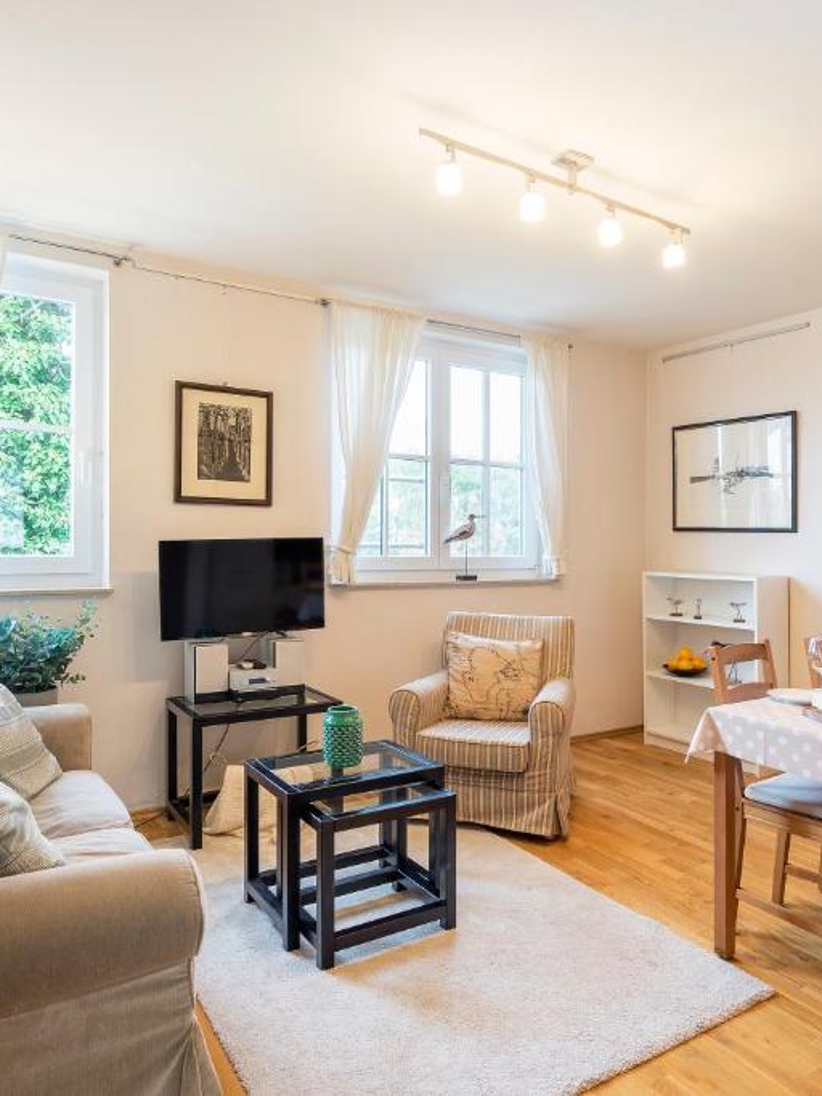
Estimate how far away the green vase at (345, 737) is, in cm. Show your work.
Opposite edges: (342, 703), (342, 771)
Physical size ≈ 22.6 cm
Size in pixels = 771 − 703 = 68 px
Focal length ≈ 800 px
Distance = focal length × physical size ÷ size in pixels = 800 × 22.6 ÷ 68 = 265.9 cm
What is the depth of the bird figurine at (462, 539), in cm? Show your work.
Opposite edges: (468, 514), (469, 582)
Physical size ≈ 38.4 cm
Size in pixels = √((469 − 468)² + (582 − 514)²) = 68 px
Distance = focal length × physical size ÷ size in pixels = 800 × 38.4 ÷ 68 = 451.8 cm
